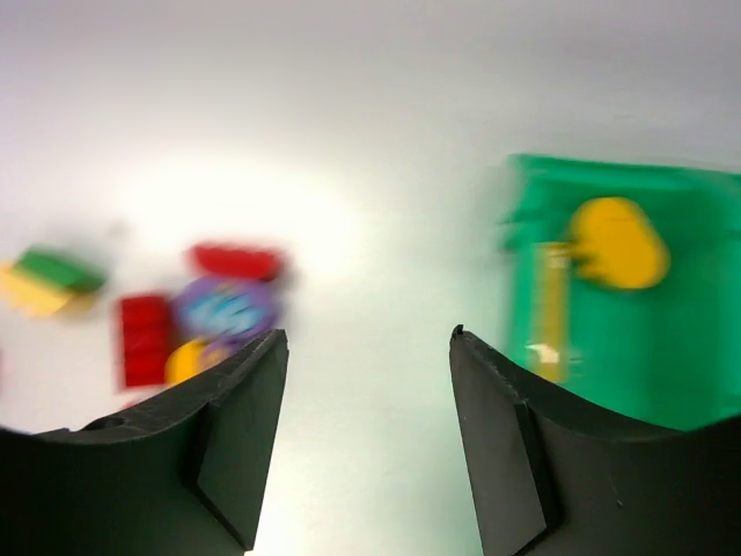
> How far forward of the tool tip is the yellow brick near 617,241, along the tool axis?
5.0 inches
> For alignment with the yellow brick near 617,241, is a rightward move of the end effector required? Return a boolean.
true
